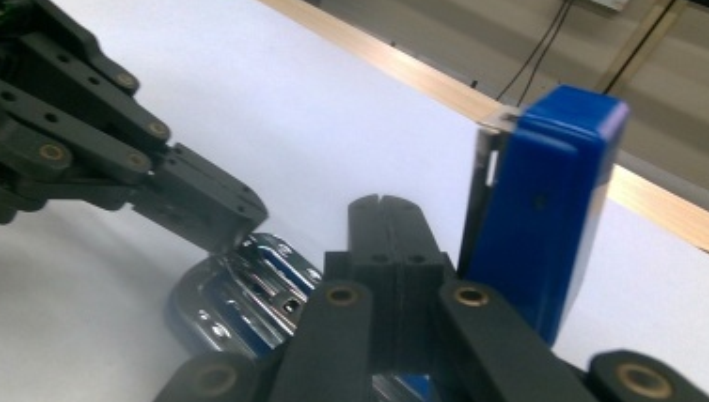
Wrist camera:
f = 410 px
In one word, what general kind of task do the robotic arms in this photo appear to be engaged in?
Manipulation
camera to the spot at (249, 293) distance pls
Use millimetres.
155 millimeters
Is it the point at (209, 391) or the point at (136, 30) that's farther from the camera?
the point at (136, 30)
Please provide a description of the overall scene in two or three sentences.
Two dark robotic grippers are positioned over a white work surface with a light wooden edge. A shiny metal object lies on the surface near the gripper fingers, and a blue object with a metal part stands upright to the right. Dark cables are visible in the background beyond the table.
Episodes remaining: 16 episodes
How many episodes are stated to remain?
16 episodes
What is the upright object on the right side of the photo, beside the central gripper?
It is a blue object with a metal strip along one side, resembling a stapler.
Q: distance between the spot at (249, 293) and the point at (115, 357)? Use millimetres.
52 millimeters
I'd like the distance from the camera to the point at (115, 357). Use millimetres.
145 millimeters
